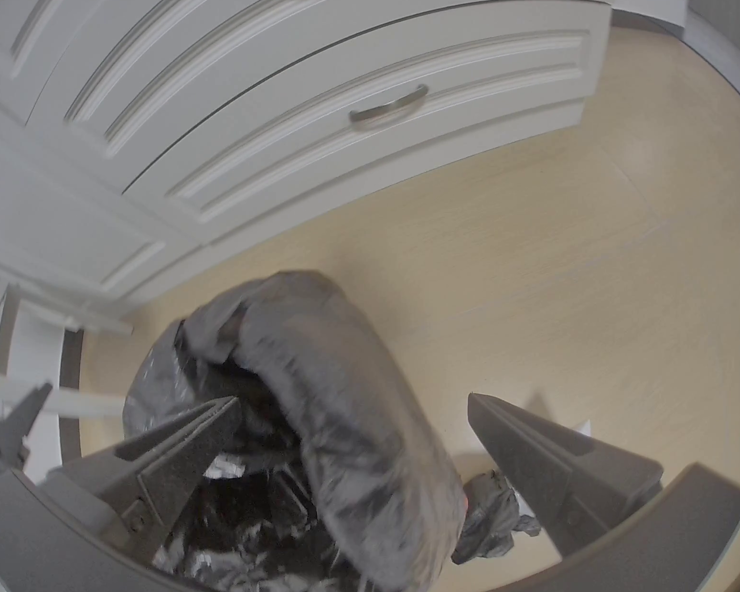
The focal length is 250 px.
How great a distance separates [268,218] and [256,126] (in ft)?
0.621

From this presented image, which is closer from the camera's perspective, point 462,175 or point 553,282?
point 553,282

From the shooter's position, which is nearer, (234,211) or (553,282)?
(553,282)

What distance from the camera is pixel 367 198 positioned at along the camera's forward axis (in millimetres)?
432

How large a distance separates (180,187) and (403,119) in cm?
34.0

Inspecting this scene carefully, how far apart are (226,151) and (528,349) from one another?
0.477 metres

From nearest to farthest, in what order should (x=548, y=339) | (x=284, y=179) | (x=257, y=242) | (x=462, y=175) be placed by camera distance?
(x=548, y=339), (x=284, y=179), (x=462, y=175), (x=257, y=242)

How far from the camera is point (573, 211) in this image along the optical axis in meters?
0.323

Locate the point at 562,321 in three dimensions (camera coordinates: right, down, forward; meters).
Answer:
(0.261, 0.038, 0.292)

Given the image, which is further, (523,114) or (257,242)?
(257,242)

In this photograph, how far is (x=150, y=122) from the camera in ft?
0.586

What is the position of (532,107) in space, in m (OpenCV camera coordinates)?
(0.276, -0.300, 0.299)

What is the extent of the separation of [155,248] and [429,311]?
0.514 meters

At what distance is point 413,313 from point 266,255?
0.306 meters

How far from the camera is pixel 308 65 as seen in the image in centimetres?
19.5

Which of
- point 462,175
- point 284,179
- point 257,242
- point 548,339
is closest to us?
point 548,339

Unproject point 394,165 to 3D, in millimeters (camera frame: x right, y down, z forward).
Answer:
(44, -216, 380)

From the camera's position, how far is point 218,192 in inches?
12.46

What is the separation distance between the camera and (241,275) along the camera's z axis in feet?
1.530

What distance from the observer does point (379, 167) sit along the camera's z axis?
377 millimetres

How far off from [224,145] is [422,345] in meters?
0.377

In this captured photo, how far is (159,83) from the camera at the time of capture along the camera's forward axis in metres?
0.147

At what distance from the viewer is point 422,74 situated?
234 mm
